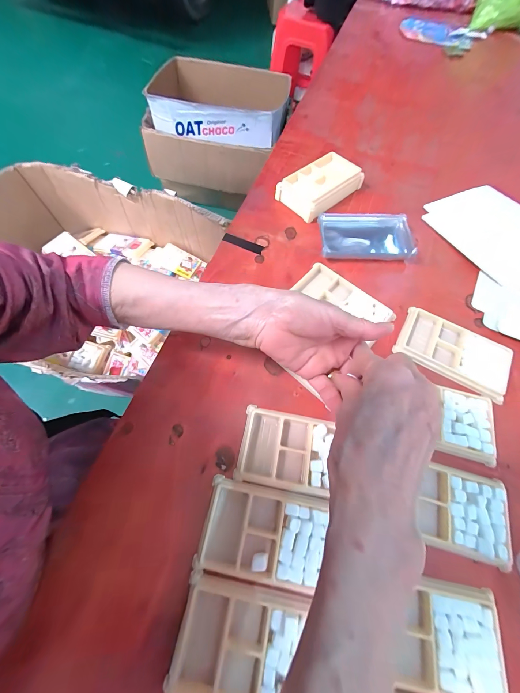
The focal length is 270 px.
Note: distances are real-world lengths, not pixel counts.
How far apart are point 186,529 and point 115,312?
226mm

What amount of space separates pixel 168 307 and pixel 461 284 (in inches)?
16.58

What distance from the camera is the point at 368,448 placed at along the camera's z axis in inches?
6.00

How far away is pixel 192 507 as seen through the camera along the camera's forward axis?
271mm

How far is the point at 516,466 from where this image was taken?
11.81 inches

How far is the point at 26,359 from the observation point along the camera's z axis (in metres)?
0.282

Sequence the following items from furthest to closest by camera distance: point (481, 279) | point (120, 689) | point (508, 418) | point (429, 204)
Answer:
point (429, 204)
point (481, 279)
point (508, 418)
point (120, 689)

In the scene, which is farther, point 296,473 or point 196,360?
point 196,360

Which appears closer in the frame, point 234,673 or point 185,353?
point 234,673

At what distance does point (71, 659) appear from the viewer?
0.736 ft

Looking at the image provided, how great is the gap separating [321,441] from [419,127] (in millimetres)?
701

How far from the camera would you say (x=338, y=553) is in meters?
0.129

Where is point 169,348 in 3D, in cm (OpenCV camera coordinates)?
(-11.8, 0.3, 34.7)

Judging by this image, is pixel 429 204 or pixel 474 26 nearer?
pixel 429 204

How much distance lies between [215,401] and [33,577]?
0.205 metres

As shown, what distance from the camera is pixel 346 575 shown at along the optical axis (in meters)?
0.125

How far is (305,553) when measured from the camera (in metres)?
0.253

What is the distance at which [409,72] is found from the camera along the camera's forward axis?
696 mm

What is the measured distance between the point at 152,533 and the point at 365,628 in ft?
0.686

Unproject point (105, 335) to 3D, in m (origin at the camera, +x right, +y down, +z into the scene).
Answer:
(-0.319, -0.023, 0.555)

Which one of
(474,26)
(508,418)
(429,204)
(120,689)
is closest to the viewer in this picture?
(120,689)

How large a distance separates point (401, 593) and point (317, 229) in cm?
44.5

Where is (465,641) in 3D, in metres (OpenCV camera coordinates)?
(0.176, 0.252, 0.229)
